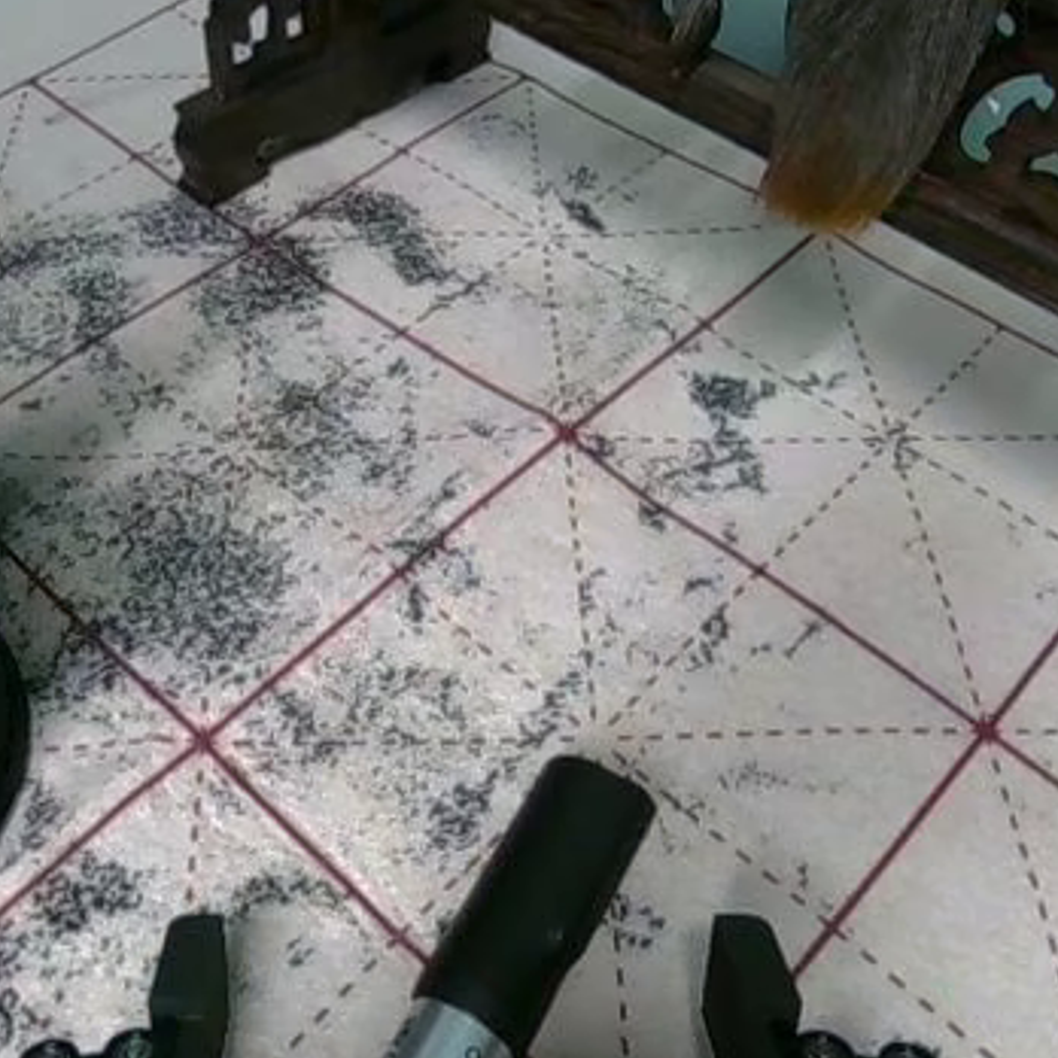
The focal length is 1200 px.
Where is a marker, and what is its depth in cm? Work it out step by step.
Position in the image: (545, 892)
Edges: (424, 970), (535, 1033)
Apparent size = sqrt((535 - 424)^2 + (1033 - 970)^2) = 128 px
True size: about 1.8 cm
Depth = focal length * true size / apparent size = 1200 * 1.8 / 128 = 16.9 cm
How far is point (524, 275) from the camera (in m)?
0.285
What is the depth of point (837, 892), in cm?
19.6
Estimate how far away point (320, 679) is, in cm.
22.1
